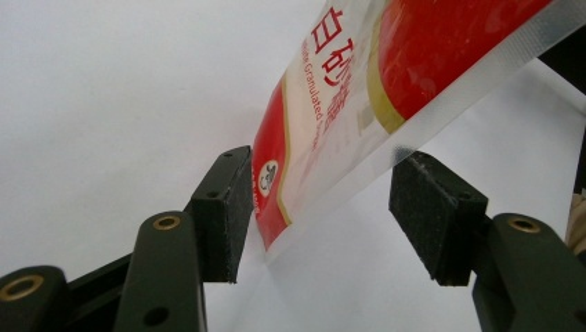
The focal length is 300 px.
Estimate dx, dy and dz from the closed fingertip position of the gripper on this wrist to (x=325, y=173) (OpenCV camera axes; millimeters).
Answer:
(3, 1, 9)

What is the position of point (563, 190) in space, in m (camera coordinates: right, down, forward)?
(0.310, 0.028, 0.341)

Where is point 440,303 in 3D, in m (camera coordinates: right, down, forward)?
(0.108, 0.101, 0.218)

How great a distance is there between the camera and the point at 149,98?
0.735ft

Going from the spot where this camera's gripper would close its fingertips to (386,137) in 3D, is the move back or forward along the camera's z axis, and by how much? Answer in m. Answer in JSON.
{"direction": "back", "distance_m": 0.027}

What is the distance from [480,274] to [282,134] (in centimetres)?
12.0

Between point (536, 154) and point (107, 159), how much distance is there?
0.447 meters

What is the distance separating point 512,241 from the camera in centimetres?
6.4

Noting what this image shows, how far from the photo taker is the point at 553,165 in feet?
1.176

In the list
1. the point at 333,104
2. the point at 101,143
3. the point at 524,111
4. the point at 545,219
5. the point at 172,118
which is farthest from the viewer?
the point at 524,111

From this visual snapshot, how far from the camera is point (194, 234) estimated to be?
6.9cm

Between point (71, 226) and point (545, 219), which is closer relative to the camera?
point (71, 226)

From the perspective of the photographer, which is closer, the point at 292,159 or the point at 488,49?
the point at 488,49

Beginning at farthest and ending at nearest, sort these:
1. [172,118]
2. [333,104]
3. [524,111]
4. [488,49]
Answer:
[524,111] > [172,118] > [333,104] > [488,49]

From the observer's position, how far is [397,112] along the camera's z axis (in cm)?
8.5

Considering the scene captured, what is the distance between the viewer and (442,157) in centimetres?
30.1

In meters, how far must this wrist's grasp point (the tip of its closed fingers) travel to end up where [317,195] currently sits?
0.016

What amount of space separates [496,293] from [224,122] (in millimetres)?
206

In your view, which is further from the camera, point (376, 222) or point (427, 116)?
point (376, 222)

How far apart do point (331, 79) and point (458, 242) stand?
0.096 metres

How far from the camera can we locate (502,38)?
6.1cm

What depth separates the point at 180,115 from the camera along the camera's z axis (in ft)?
0.739

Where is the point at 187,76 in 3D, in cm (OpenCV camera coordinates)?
(-8.7, -7.3, 24.6)

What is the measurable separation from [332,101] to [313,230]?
106 mm

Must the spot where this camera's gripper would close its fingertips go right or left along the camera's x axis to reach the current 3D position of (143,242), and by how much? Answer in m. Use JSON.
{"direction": "left", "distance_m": 0.042}

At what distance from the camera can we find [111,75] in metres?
0.223

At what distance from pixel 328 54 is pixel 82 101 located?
0.172 metres
